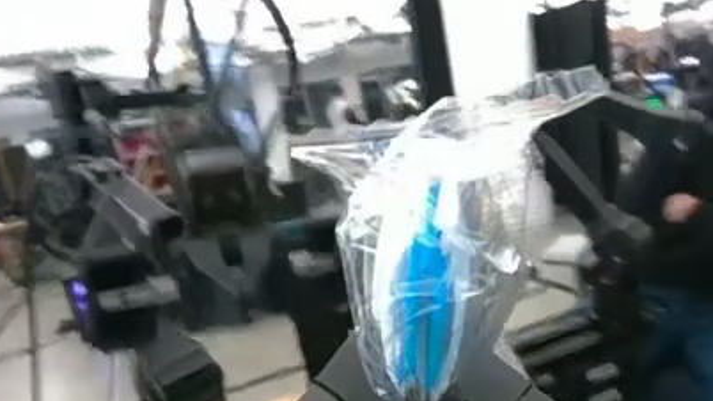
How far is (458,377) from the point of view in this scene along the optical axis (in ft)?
0.245

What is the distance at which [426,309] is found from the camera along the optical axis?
0.076 meters

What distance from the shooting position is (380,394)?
0.234 ft

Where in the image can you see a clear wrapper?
(417,268)

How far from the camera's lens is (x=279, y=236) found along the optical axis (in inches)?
16.46
